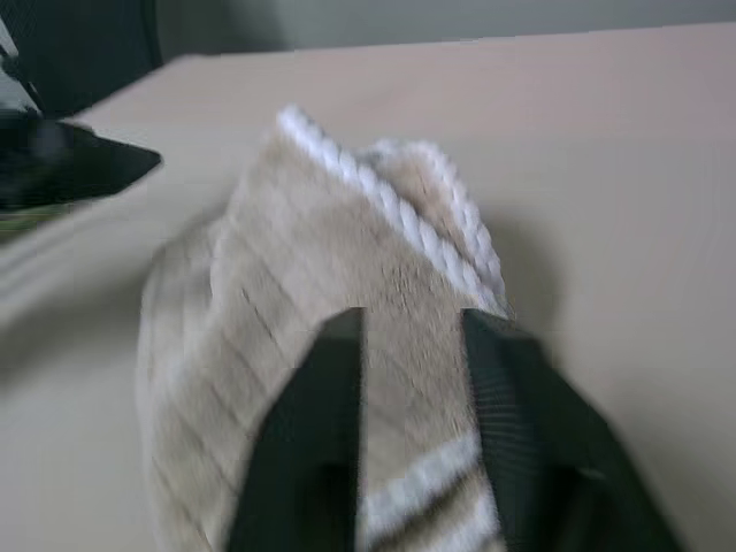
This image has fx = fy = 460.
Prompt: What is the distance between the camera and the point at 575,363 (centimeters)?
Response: The point at 575,363 sits about 15.9 cm away.

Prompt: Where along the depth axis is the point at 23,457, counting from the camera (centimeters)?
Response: Depth: 19.5 cm.

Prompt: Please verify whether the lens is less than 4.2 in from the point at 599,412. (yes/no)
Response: Yes

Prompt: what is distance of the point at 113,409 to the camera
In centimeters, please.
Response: About 20.1 cm.

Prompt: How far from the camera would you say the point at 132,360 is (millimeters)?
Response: About 220 mm.

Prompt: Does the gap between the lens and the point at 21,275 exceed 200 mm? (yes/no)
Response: Yes

